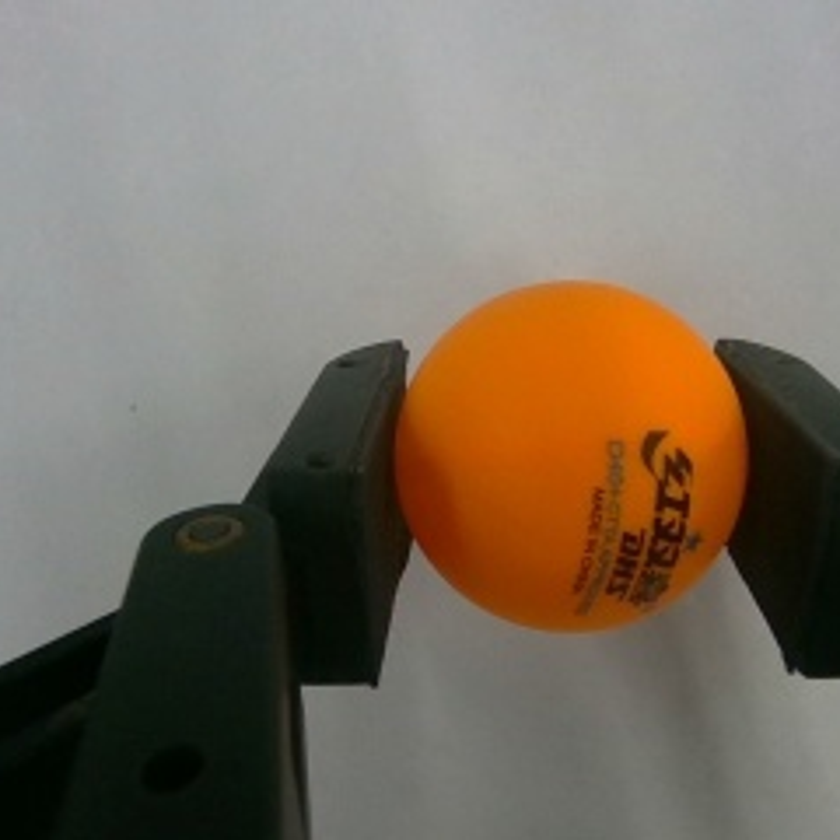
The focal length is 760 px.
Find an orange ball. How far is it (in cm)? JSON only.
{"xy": [572, 421], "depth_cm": 8.4}
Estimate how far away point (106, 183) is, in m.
0.139
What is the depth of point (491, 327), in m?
0.092
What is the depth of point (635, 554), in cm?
8.5
